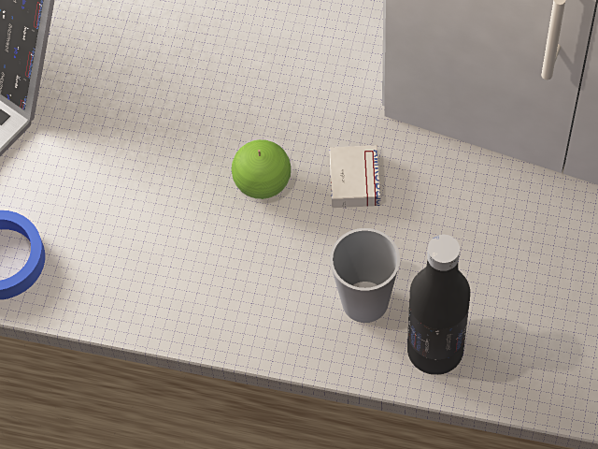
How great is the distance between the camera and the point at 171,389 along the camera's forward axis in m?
2.61

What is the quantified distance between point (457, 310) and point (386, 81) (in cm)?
32.6

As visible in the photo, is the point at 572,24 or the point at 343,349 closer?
the point at 572,24

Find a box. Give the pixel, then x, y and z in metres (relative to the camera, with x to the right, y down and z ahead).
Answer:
(354, 176), at (0.062, -0.053, 1.852)

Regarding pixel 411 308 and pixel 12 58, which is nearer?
pixel 411 308

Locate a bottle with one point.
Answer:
(438, 310)

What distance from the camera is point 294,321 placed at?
70.67 inches

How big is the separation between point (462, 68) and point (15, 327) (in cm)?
55.6

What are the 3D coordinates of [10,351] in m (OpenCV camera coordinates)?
(-0.459, 0.202, 2.655)

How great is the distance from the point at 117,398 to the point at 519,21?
1.18m

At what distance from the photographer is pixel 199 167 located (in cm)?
189.0

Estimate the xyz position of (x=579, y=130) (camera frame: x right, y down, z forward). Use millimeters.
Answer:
(299, -100, 1778)

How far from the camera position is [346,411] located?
2.59m

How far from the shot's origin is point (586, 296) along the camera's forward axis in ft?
5.89

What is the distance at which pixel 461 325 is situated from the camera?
167.0 centimetres

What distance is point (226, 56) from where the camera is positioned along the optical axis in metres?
1.96

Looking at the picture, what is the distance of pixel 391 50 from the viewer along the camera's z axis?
1.79 meters

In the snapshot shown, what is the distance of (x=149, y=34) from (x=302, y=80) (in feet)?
0.64
